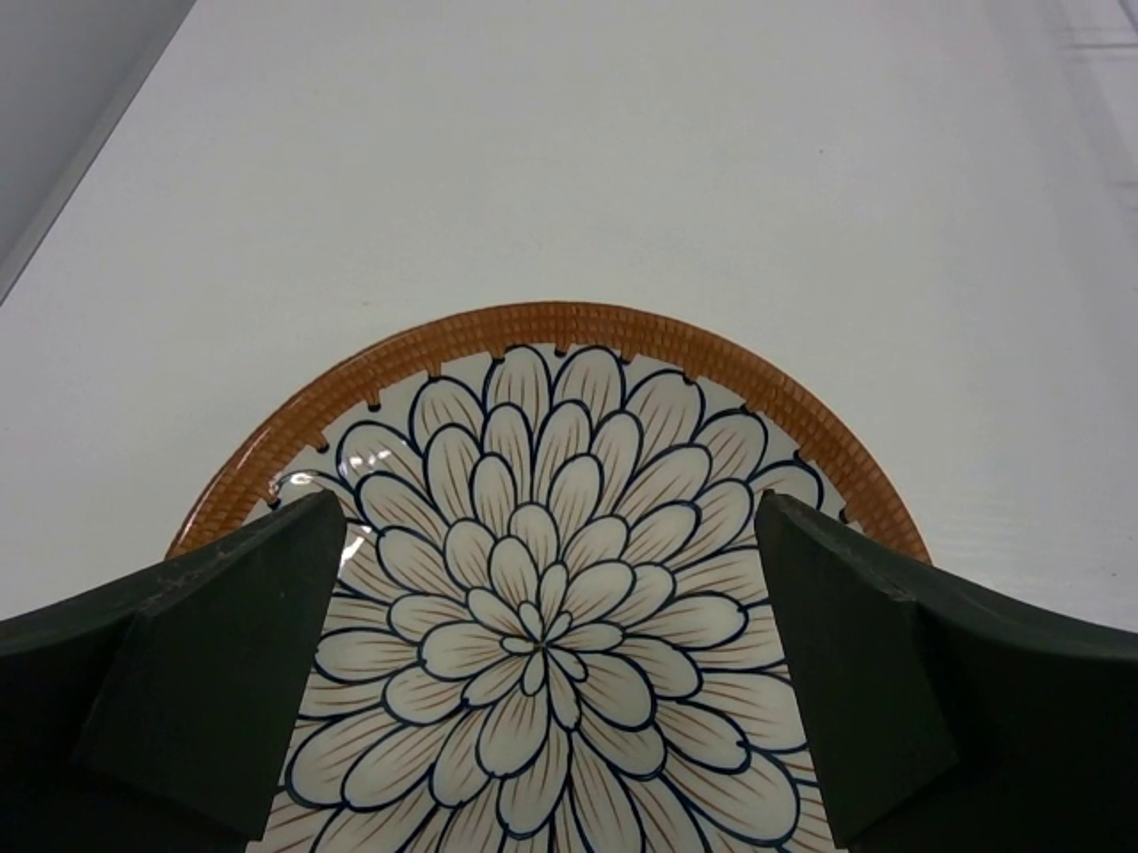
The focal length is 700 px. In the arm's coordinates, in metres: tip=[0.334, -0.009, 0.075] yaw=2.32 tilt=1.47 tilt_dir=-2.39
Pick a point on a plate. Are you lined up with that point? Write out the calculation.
Plate: pixel (552, 667)
Going straight down, the gripper lands at: (563, 612)
Error right in the image ≈ -0.003 m
Error up in the image ≈ -0.015 m
Image right, in the arm's axes = (cos(yaw), sin(yaw)) = (cos(2.32), sin(2.32)) = (-0.681, 0.732)
Image up, in the arm's axes = (-sin(yaw), cos(yaw)) = (-0.732, -0.681)
Move = error right · image right + error up · image up = -0.003 · (-0.681, 0.732) + (-0.015) · (-0.732, -0.681) = (0.013, 0.008) m
Target = tip + move = (0.334, -0.009) + (0.013, 0.008) = (0.347, -0.001) m
Distance to move = √(0.013² + 0.008²) = 0.015 m
Lined up (within 0.02 m)? 0.015 < 0.02, so yes
